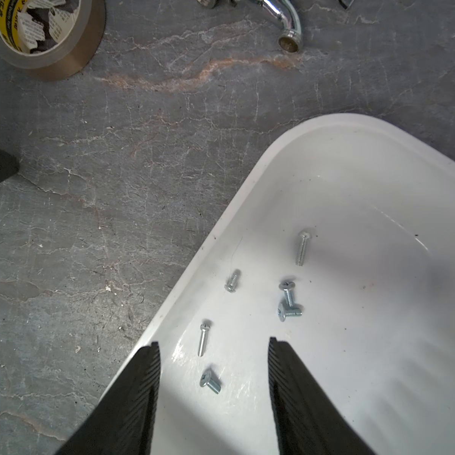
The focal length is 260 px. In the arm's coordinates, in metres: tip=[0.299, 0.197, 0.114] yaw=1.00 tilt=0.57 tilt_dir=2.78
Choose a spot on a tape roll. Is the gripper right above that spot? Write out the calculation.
Tape roll: at (76, 27)
Spot straight below the gripper: (232, 303)
Error right in the image ≈ -0.126 m
Error up in the image ≈ 0.205 m
Image right, in the arm's axes = (cos(yaw), sin(yaw)) = (cos(1.00), sin(1.00)) = (0.540, 0.841)
Image up, in the arm's axes = (-sin(yaw), cos(yaw)) = (-0.841, 0.540)
Move = error right * image right + error up * image up = -0.126 * (0.540, 0.841) + 0.205 * (-0.841, 0.540) = (-0.240, 0.005) m
Goal = tip + move = (0.299, 0.197) + (-0.240, 0.005) = (0.059, 0.202) m
Length of the move = sqrt((-0.240)^2 + 0.005^2) = 0.240 m
Lined up (within 0.02 m)? 0.240 >= 0.02, so no
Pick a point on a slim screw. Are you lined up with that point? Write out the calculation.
Slim screw: at (205, 327)
Spot straight below the gripper: (232, 303)
Error right in the image ≈ -0.020 m
Error up in the image ≈ -0.017 m
Image right, in the arm's axes = (cos(yaw), sin(yaw)) = (cos(1.00), sin(1.00)) = (0.540, 0.841)
Image up, in the arm's axes = (-sin(yaw), cos(yaw)) = (-0.841, 0.540)
Move = error right * image right + error up * image up = -0.020 * (0.540, 0.841) + (-0.017) * (-0.841, 0.540) = (0.003, -0.026) m
Goal = tip + move = (0.299, 0.197) + (0.003, -0.026) = (0.302, 0.171) m
Length of the move = sqrt(0.003^2 + (-0.026)^2) = 0.026 m
Lined up (within 0.02 m)? 0.026 >= 0.02, so no
